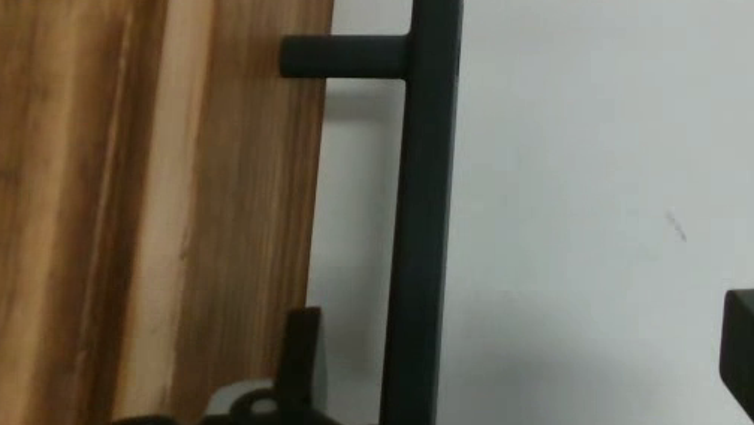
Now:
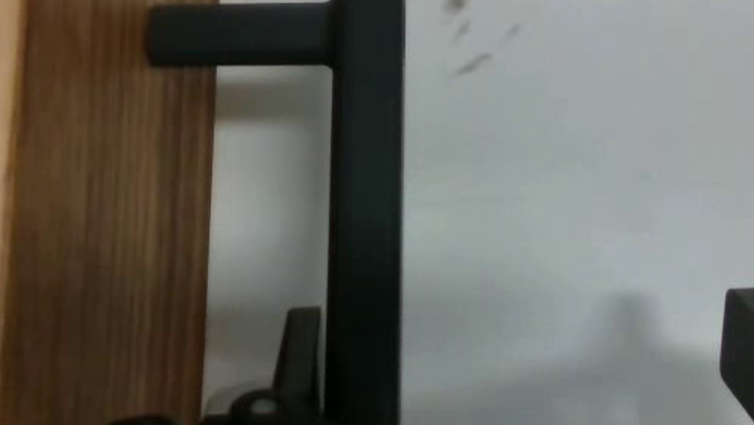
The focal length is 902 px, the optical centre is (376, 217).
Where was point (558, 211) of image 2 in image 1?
out of view
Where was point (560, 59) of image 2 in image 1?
out of view
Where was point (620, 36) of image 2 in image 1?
out of view
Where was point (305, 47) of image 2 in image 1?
moved
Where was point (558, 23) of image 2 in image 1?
out of view
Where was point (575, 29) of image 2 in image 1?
out of view
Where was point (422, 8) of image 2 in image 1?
out of view
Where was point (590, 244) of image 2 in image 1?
out of view
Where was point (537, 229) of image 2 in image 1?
out of view
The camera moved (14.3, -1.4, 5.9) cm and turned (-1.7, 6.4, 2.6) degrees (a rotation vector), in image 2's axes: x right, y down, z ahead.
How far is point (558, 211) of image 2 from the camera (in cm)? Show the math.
Match in image 1: out of view, so can't triangulate
Depth by eye: about 23.9 cm
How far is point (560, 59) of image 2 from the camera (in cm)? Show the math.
Match in image 1: out of view, so can't triangulate
Depth by eye: about 24.7 cm
